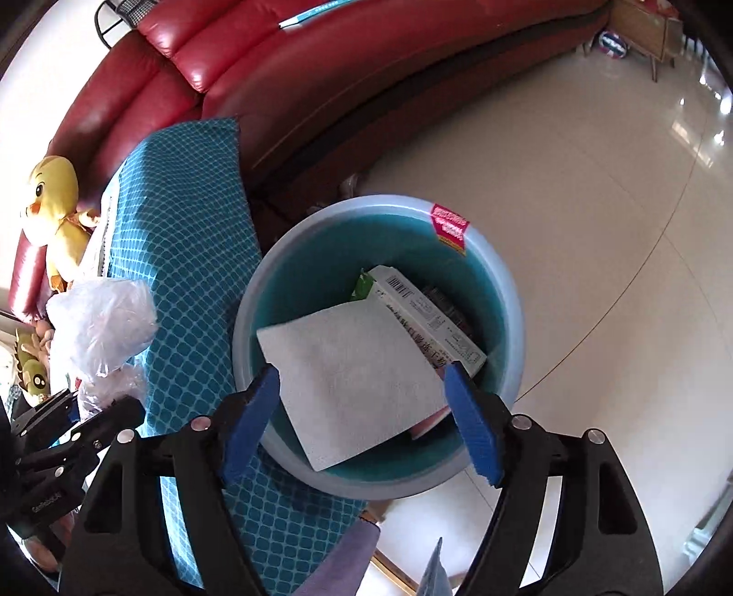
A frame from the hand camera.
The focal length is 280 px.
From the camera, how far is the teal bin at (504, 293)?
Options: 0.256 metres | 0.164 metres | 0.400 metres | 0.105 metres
0.164 metres
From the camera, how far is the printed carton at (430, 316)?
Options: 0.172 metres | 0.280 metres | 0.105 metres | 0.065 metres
0.280 metres
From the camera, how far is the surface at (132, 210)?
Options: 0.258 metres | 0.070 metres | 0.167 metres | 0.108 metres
0.258 metres
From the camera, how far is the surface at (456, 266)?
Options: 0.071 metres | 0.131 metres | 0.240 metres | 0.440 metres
0.240 metres
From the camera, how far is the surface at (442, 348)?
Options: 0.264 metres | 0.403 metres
0.264 metres
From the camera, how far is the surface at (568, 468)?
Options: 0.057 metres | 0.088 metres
0.057 metres
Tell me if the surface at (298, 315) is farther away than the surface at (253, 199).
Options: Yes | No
No
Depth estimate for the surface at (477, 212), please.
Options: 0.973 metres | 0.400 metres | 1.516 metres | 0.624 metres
0.624 metres
